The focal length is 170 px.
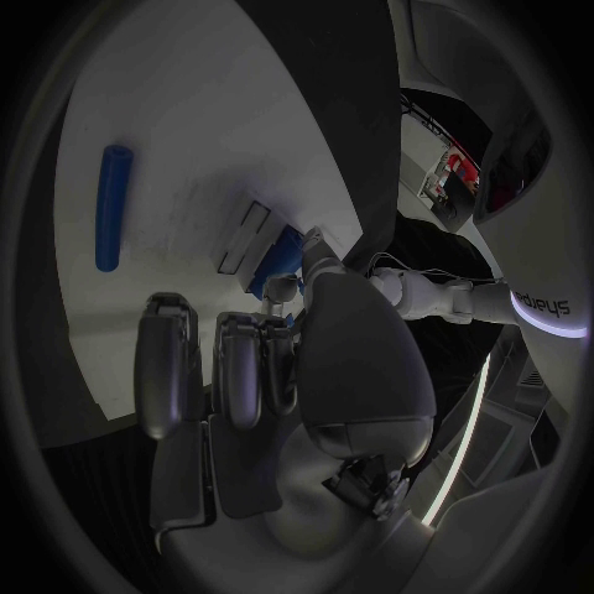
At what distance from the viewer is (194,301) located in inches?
5.75

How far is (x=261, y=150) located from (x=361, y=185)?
16.9 centimetres

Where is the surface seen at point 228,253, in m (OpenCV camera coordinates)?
(-0.051, -0.028, 0.126)

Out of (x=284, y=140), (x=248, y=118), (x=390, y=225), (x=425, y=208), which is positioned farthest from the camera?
(x=425, y=208)

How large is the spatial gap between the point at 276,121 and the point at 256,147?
20 millimetres

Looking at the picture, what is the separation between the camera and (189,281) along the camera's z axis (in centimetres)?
12.8

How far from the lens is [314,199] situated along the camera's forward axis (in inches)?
6.51

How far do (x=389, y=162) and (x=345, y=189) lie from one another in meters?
0.11

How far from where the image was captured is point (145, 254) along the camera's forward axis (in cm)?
8.4

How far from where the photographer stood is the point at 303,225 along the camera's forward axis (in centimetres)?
18.3

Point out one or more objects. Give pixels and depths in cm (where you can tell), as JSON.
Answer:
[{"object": "blue rod", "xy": [111, 204]}, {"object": "blue block", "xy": [281, 256], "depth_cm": 14.3}]

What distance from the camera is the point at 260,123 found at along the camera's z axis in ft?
0.27

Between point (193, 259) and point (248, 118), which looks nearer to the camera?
point (248, 118)

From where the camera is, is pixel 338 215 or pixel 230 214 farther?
pixel 338 215

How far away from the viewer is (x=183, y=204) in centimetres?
8.4

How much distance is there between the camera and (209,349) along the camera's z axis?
20.9 centimetres

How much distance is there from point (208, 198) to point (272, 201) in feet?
0.18

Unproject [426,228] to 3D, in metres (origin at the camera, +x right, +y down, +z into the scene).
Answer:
(1.120, -0.458, 1.090)
